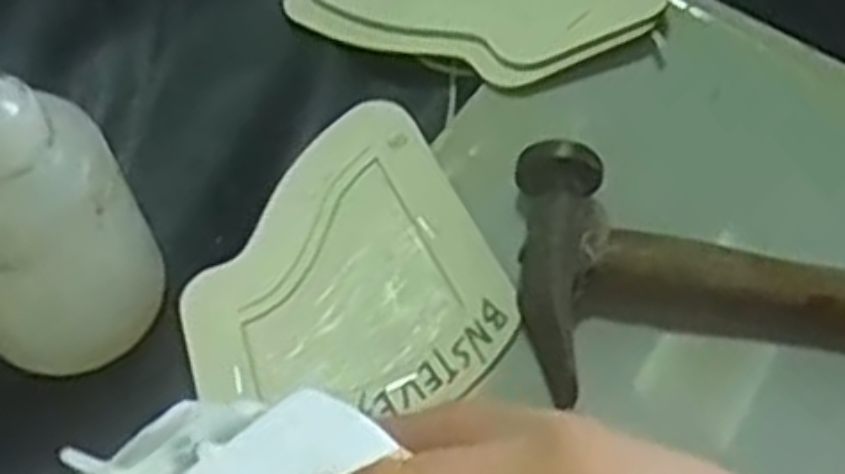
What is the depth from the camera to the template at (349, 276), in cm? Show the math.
Edge pixels: (179, 299), (517, 301)
Real size across the view ≈ 11.8 cm
Size in the image = √((517 − 179)² + (301 − 299)²) = 338 px
Focal length ≈ 1190 px
Distance = focal length × real size ÷ size in the image = 1190 × 11.8 ÷ 338 = 41.5 cm
